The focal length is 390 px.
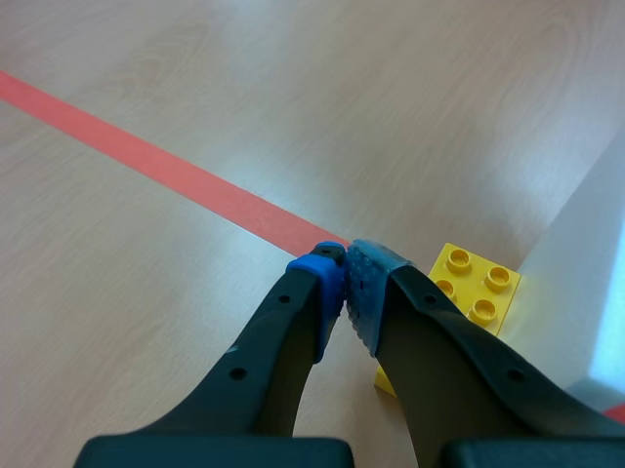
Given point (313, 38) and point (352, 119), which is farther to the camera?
point (313, 38)

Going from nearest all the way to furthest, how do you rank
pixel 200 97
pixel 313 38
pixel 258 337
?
pixel 258 337 → pixel 200 97 → pixel 313 38

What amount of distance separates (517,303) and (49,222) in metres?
0.230

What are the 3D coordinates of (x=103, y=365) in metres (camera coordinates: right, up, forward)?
(-0.091, -0.053, 0.163)

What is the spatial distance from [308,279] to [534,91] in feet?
0.745

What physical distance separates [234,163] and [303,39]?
130mm

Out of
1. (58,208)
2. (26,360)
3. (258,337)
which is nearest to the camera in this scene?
(258,337)

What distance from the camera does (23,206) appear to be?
0.697ft

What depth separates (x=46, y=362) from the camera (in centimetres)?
16.5

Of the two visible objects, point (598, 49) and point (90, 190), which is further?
point (598, 49)

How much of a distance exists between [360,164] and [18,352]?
18.8 cm

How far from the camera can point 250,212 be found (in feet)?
0.662

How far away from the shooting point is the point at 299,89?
0.254 meters

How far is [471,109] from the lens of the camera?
0.236 meters

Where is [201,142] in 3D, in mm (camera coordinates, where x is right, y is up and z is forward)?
(-69, 59, 231)

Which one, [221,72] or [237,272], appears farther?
[221,72]

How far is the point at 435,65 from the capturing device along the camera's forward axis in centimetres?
26.1

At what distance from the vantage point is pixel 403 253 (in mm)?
184

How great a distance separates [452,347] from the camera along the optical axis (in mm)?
75

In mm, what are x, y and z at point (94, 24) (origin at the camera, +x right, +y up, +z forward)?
(-182, 178, 311)

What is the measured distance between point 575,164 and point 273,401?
0.217m

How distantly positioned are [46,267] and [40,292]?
0.014m

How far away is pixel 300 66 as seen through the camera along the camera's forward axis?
10.54 inches
